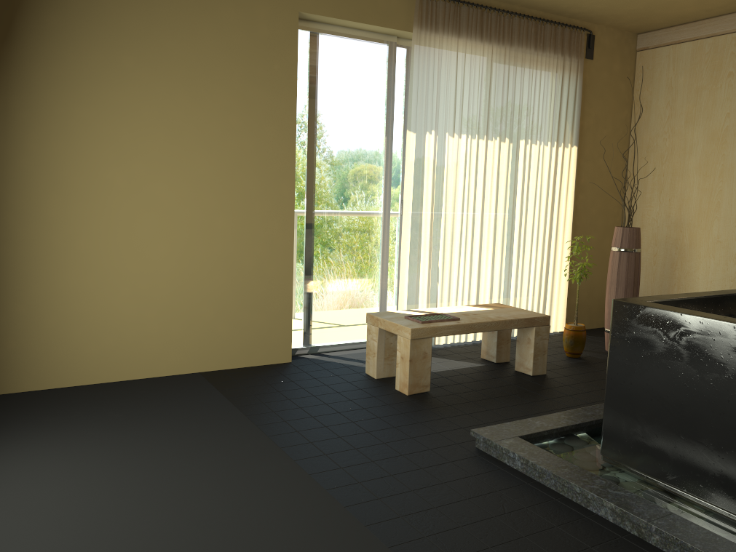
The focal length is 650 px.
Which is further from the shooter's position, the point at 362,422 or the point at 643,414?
the point at 362,422

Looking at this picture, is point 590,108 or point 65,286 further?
point 590,108

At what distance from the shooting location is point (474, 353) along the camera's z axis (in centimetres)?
485

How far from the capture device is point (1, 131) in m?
3.40

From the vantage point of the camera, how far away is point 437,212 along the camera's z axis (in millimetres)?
4839

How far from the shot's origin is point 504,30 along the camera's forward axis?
4.94 m

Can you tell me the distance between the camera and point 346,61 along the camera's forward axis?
14.8ft

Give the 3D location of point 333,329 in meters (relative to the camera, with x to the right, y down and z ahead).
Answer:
(-0.25, 0.40, 4.75)

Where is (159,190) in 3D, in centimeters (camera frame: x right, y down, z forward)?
(-124, -51, 384)

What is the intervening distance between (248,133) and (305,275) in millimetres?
1080

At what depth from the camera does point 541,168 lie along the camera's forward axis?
5310 millimetres

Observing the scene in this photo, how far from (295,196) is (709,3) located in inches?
134

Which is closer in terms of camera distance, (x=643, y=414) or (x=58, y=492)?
(x=58, y=492)

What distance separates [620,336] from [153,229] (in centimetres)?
265

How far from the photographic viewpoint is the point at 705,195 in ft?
17.2

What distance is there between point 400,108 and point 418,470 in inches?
116

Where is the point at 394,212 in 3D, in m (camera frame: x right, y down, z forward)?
(0.20, -0.48, 4.92)

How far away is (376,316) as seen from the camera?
13.4 feet

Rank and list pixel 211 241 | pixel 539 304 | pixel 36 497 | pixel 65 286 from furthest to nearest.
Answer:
pixel 539 304 → pixel 211 241 → pixel 65 286 → pixel 36 497

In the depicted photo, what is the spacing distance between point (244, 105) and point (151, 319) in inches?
57.0

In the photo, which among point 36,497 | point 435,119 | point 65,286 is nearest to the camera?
point 36,497

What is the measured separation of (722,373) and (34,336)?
339 centimetres

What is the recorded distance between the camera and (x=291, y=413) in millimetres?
3417
